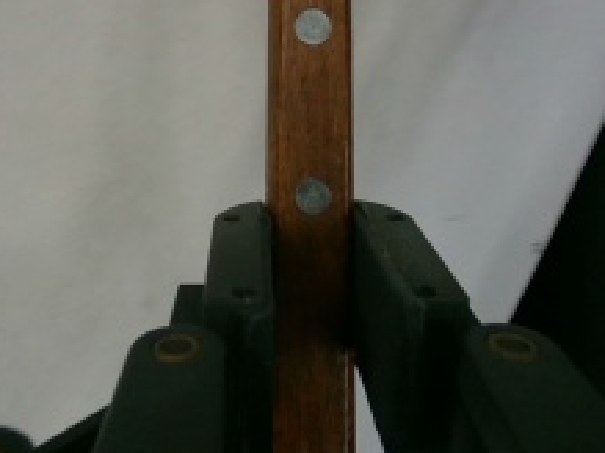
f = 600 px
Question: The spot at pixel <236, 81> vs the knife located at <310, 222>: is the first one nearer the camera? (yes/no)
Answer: No.

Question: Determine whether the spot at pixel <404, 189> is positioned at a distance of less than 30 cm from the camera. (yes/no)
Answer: Yes.

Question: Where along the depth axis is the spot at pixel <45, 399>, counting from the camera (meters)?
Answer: 0.136

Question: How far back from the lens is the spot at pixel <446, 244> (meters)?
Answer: 0.163

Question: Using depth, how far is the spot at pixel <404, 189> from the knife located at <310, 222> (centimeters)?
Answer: 7.8

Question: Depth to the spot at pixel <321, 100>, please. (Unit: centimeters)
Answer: 8.5

